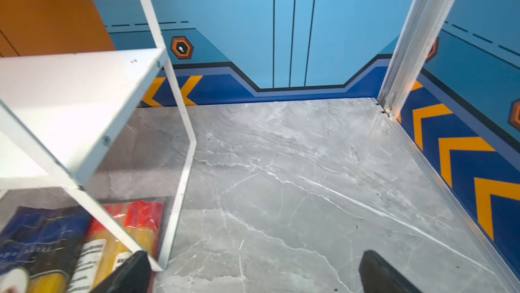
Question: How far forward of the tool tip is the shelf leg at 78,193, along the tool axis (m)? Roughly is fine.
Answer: roughly 0.05 metres

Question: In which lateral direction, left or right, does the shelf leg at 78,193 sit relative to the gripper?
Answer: left

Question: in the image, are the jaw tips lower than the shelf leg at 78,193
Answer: yes

